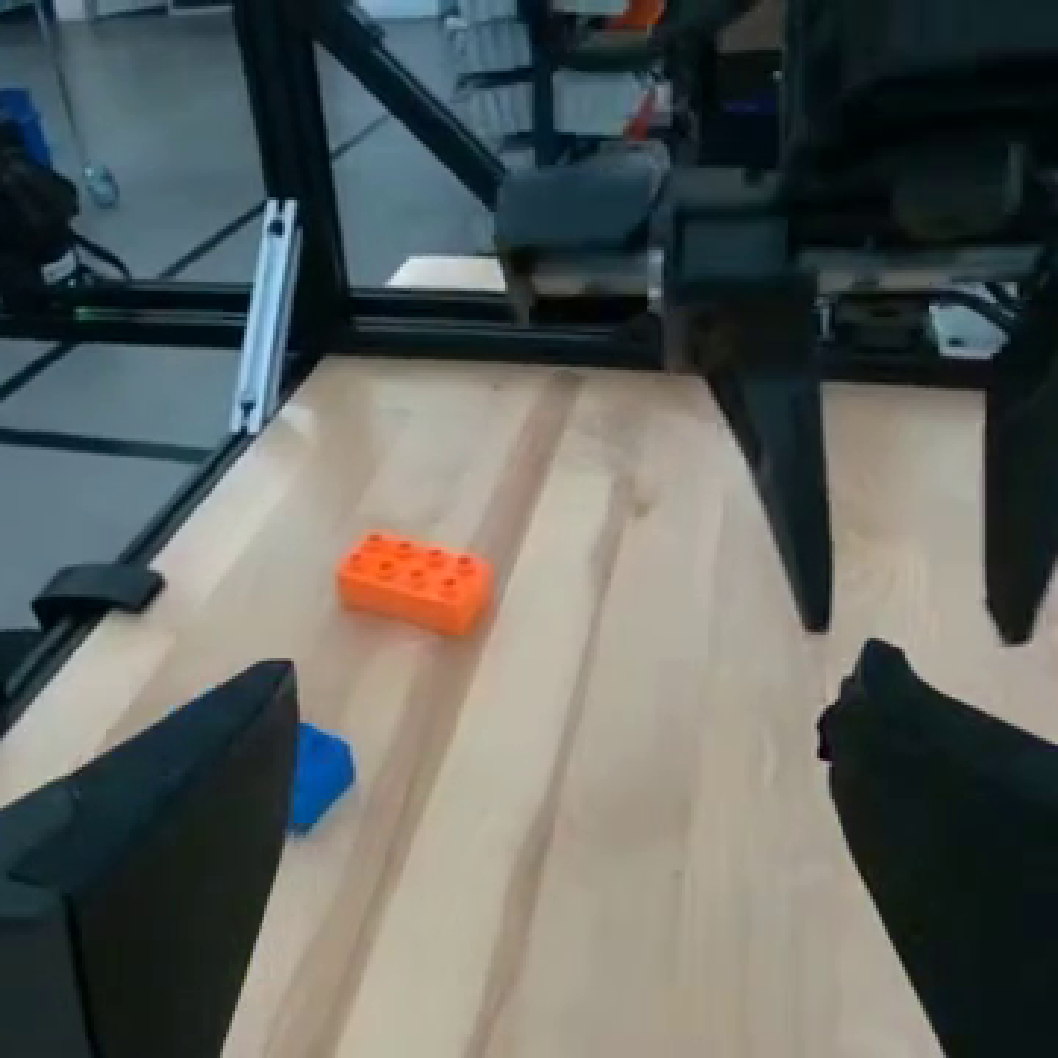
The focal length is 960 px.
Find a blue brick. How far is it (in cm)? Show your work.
Position in the image: (324, 759)
Opposite edges: (319, 818), (328, 733)
Apparent size = √((328 − 319)² + (818 − 733)²) = 85 px
Real size ≈ 3.0 cm
Depth = focal length × real size ÷ apparent size = 960 × 3.0 ÷ 85 = 33.9 cm
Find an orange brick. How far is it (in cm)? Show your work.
Position in the image: (415, 583)
Opposite edges: (343, 564), (485, 600)
Apparent size = √((485 − 343)² + (600 − 564)²) = 146 px
Real size ≈ 6.6 cm
Depth = focal length × real size ÷ apparent size = 960 × 6.6 ÷ 146 = 43.4 cm
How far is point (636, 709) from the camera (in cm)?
36.7
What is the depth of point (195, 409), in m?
2.406
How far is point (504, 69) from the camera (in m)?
2.512
